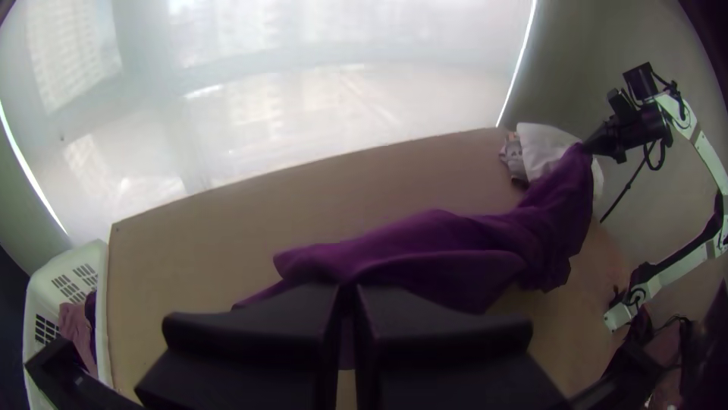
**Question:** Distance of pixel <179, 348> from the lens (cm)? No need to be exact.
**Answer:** approx. 4 cm

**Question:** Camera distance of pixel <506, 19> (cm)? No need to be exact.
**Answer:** approx. 67 cm

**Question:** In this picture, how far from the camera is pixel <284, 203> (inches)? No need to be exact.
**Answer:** approx. 19 in

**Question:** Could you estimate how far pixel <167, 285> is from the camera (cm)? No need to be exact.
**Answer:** approx. 35 cm

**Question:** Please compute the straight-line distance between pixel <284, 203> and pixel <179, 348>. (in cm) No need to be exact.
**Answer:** approx. 46 cm

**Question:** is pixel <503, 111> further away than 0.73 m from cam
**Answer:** yep

